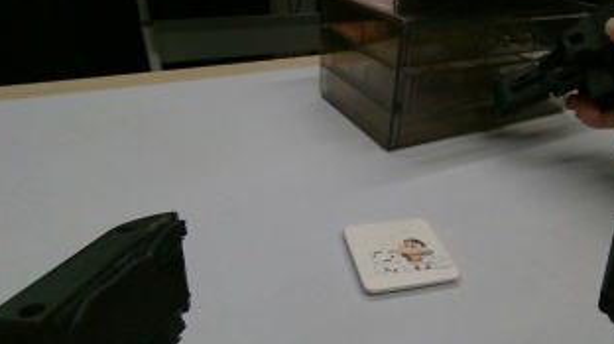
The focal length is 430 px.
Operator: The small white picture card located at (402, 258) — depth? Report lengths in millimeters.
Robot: I'd estimate 252 millimeters.
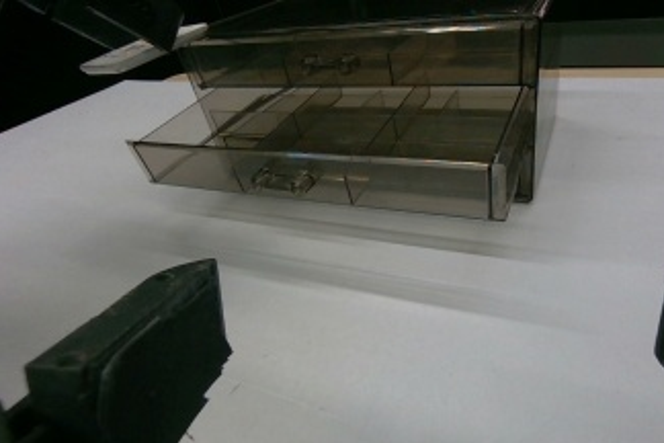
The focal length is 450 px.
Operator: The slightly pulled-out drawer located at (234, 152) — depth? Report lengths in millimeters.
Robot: I'd estimate 236 millimeters.
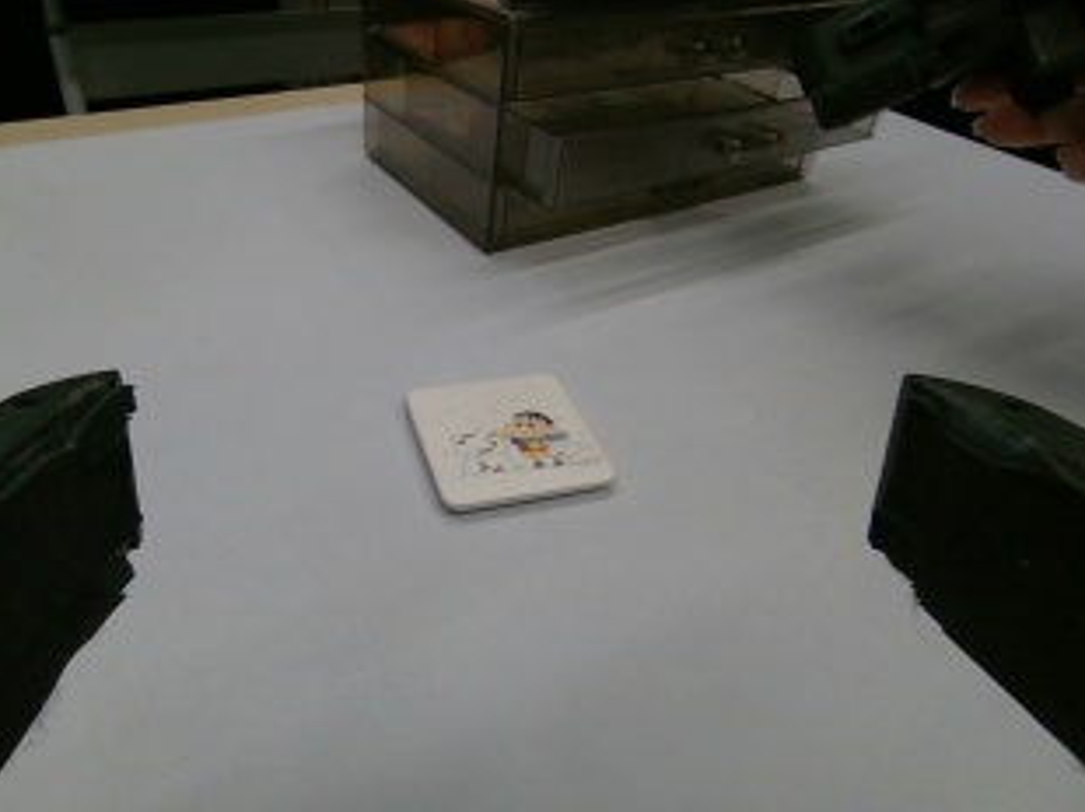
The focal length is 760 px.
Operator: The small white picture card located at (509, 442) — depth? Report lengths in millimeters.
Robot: I'd estimate 252 millimeters.
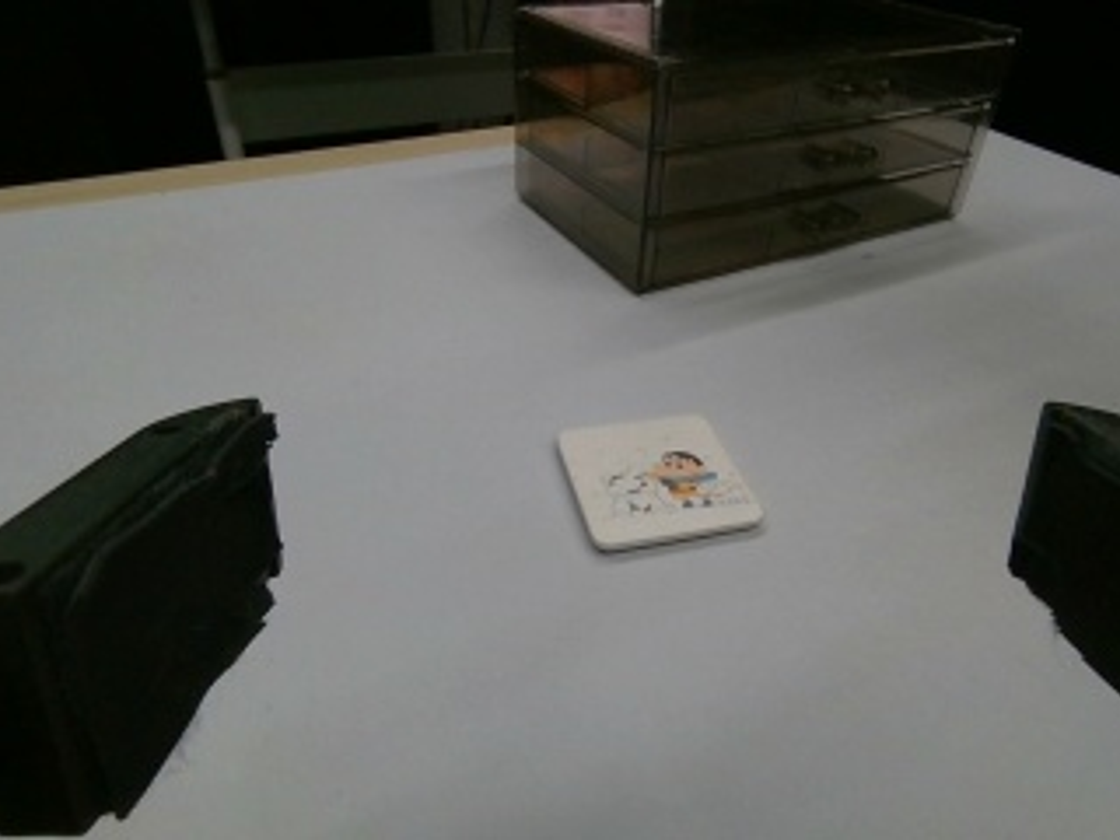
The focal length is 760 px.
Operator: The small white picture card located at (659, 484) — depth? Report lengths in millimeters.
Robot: I'd estimate 253 millimeters.
